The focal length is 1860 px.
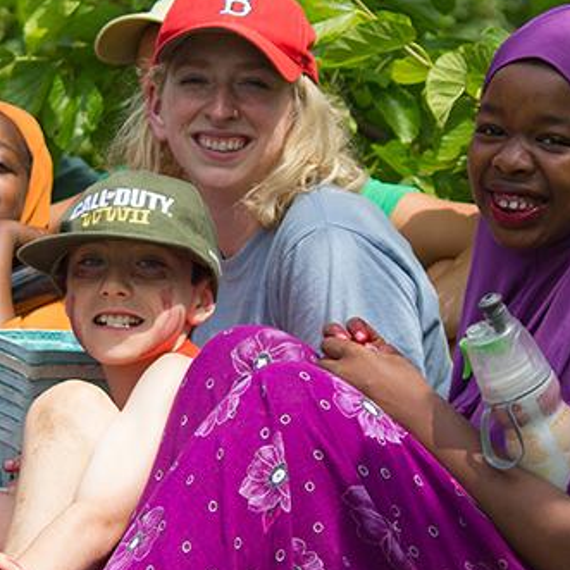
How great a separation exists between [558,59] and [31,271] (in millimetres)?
1834

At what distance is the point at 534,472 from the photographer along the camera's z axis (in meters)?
2.67

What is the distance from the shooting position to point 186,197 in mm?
3371

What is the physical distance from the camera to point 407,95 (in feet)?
15.7

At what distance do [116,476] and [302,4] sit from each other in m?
1.50

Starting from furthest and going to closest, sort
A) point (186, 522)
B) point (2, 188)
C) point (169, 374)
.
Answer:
point (2, 188), point (169, 374), point (186, 522)

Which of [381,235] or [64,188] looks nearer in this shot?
[381,235]

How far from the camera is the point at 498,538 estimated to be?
105 inches

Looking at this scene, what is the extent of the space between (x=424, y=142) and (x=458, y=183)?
0.32 metres

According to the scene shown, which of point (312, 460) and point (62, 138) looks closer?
point (312, 460)

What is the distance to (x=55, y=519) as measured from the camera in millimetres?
3032

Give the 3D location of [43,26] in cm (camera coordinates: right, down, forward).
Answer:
(-66, -71, 510)

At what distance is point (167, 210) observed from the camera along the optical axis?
3.30 meters

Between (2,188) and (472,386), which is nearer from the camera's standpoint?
(472,386)

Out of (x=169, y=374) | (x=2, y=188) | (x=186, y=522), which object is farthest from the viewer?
(x=2, y=188)

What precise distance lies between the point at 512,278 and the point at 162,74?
1168mm

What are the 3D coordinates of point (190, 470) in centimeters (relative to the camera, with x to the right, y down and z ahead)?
(-14, 27, 272)

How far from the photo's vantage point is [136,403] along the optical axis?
3.15 metres

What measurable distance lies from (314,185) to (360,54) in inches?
21.7

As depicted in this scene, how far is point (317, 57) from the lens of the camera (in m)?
4.37

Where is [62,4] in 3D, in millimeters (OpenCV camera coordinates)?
(-610, -770, 5097)

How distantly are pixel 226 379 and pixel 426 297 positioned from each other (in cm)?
78

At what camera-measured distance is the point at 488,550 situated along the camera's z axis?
2.68 m
